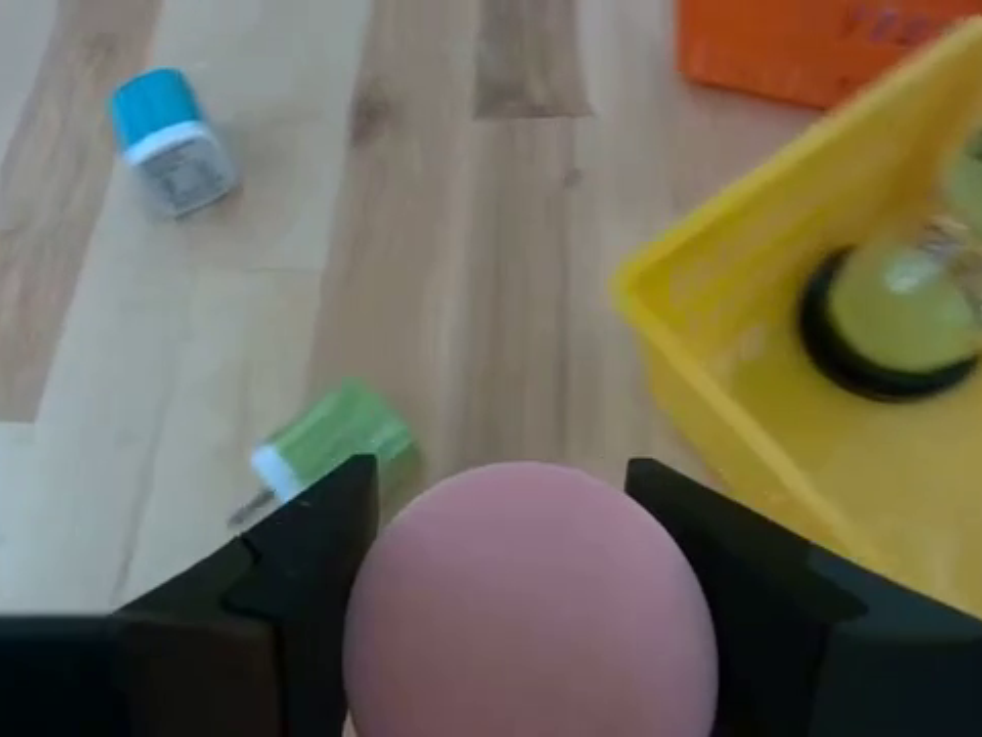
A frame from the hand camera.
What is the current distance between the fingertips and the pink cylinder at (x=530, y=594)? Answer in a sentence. The pink cylinder at (x=530, y=594) is 1.4 inches away.
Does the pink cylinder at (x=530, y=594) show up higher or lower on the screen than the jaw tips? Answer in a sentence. The pink cylinder at (x=530, y=594) is lower in the camera image.
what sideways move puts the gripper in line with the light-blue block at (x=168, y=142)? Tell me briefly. About 3.8 inches left.
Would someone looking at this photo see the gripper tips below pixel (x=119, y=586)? No.
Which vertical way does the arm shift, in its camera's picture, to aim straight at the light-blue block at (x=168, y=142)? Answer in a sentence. Move up in the image.
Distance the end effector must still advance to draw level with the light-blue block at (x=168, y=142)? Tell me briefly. The light-blue block at (x=168, y=142): 4.8 inches.
